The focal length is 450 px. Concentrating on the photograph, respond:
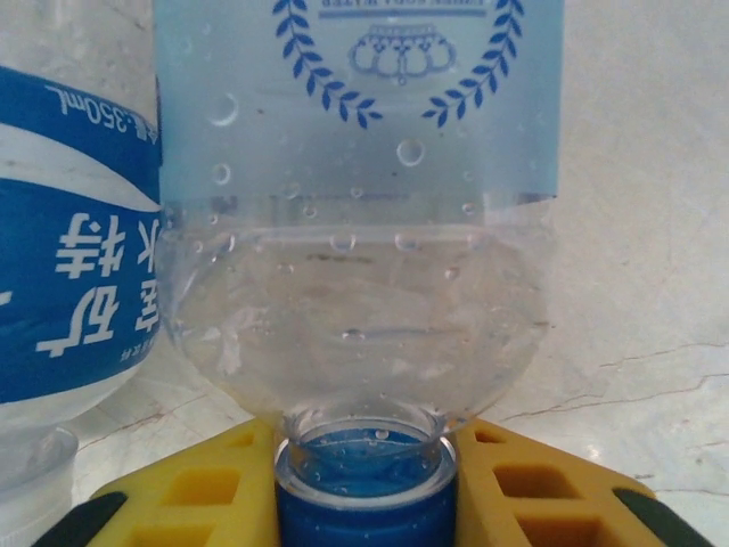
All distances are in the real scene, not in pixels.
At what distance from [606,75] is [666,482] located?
0.102m

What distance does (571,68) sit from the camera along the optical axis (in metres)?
0.105

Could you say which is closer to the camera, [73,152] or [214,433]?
[73,152]

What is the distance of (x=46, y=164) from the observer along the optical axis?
0.062 meters

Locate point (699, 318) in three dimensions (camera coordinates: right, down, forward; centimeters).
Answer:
(8.4, 1.1, 10.9)

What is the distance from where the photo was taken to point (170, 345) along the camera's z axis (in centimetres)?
11.3

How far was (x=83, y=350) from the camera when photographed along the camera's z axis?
0.070 metres

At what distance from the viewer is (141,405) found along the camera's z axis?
0.115m

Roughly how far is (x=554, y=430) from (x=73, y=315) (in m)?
0.108

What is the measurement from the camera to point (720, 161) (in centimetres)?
10.5

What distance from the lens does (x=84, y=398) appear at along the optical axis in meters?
0.075

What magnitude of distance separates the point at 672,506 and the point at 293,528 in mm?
103

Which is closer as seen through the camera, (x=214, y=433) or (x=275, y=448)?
(x=275, y=448)

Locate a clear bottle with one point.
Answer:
(353, 308)

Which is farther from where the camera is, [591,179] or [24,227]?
[591,179]

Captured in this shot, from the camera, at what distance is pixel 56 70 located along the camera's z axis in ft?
0.356

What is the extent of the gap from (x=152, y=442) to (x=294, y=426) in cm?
6.4

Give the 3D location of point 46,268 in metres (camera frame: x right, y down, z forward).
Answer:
(-0.045, -0.001, 0.063)
